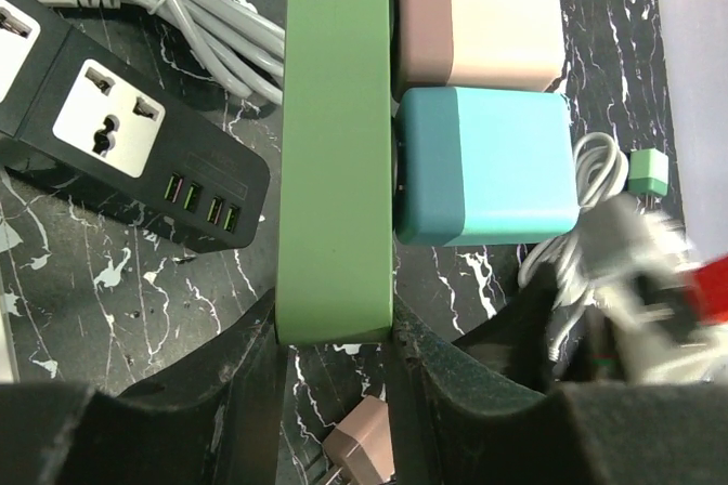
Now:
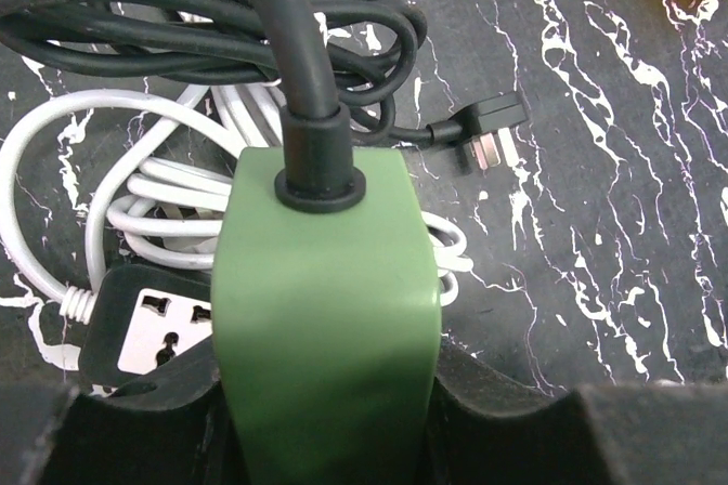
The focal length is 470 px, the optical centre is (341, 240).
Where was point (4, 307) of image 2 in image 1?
out of view
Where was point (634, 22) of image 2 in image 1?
out of view
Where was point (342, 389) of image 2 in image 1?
moved
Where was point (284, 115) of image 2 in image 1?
moved
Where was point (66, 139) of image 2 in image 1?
out of view
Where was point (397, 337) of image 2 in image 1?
moved
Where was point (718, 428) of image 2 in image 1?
on the gripper
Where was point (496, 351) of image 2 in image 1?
on the gripper
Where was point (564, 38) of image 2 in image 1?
out of view
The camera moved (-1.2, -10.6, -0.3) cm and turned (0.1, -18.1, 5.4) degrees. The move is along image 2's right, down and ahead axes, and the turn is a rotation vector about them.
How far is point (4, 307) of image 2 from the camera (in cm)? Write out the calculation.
In image 1: out of view, so can't triangulate
Estimated depth ≈ 21.0 cm
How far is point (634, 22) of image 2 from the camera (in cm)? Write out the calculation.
In image 1: out of view, so can't triangulate
Estimated depth ≈ 31.7 cm
